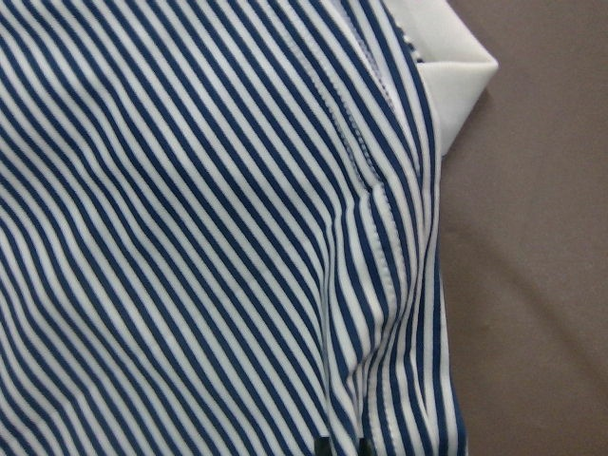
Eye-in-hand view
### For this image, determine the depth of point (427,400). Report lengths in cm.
14.7 centimeters

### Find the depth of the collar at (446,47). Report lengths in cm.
15.5 centimeters

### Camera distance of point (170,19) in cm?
16.4 centimeters

